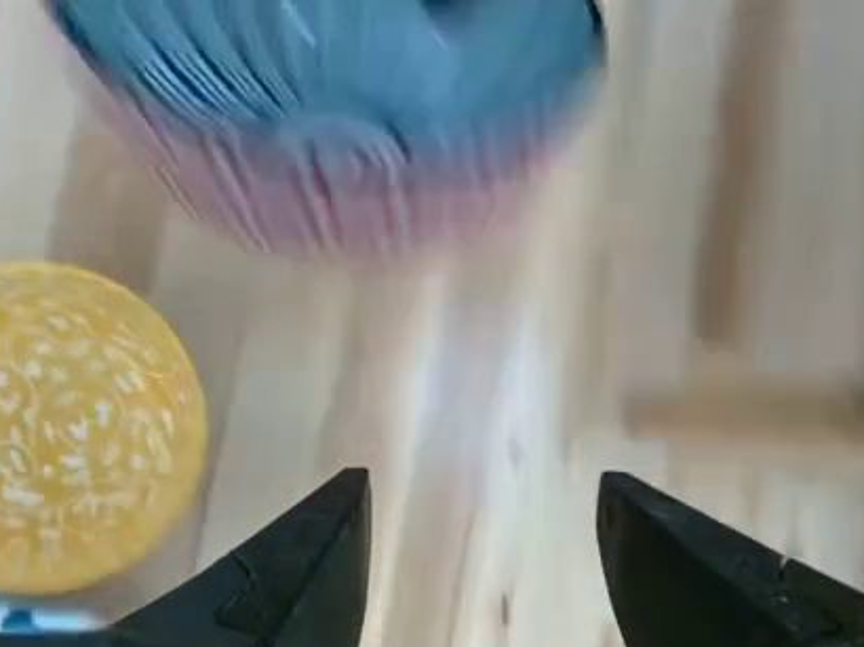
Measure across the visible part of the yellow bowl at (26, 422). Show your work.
True span ~ 11.2 cm
Edges: (27, 262), (27, 595)
Span in pixels = 595 - 262 = 333 px
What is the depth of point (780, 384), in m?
0.373
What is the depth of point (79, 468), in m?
0.274
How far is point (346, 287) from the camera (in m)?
0.327
